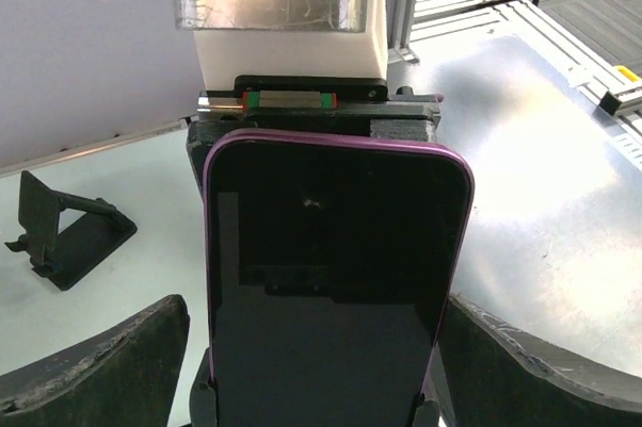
Query: how far from the phone at (333, 342) are the gripper tips right now
Result: 17mm.
